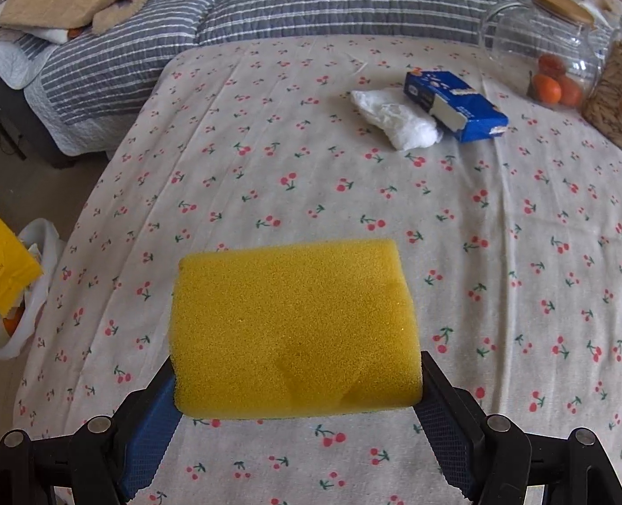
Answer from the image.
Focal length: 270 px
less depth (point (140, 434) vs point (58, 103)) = point (140, 434)
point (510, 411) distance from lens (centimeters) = 15.2
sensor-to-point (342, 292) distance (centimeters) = 10.1
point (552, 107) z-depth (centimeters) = 25.9
